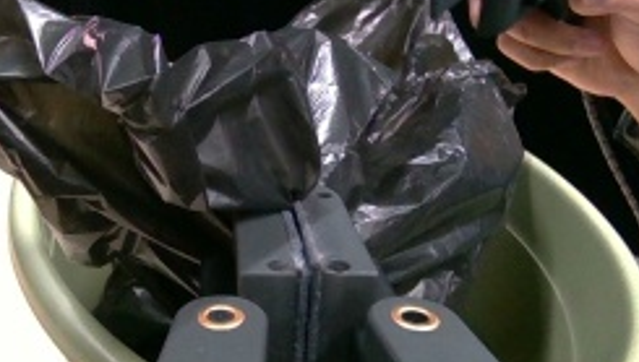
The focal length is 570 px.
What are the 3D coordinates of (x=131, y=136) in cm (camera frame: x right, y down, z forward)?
(-3.6, -0.8, 10.4)

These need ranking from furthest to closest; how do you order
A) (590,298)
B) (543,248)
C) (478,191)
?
(543,248) > (590,298) > (478,191)

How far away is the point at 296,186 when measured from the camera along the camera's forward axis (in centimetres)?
11.1

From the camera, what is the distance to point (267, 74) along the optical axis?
113 millimetres

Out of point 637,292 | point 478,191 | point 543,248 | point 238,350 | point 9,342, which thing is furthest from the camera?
point 9,342

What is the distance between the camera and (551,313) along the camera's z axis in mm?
243

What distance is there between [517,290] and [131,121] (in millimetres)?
209

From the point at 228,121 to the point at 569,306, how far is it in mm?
180

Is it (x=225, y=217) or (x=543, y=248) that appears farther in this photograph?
(x=543, y=248)

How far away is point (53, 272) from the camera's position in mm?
145

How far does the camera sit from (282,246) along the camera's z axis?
9.0 centimetres

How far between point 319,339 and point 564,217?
0.195 m

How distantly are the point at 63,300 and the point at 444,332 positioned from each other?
0.098 metres

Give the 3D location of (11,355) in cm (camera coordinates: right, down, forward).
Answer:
(-19.3, 11.0, 32.9)

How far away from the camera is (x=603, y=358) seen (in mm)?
199

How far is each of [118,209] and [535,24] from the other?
26.6cm

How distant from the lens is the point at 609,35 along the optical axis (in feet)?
1.055

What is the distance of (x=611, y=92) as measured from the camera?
14.24 inches

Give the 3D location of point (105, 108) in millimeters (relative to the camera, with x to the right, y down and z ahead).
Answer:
(-38, -13, 97)

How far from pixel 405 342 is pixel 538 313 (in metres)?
0.199

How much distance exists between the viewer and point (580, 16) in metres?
0.313

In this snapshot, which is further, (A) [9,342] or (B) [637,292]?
(A) [9,342]

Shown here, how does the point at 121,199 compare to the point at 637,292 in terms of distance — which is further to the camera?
the point at 637,292
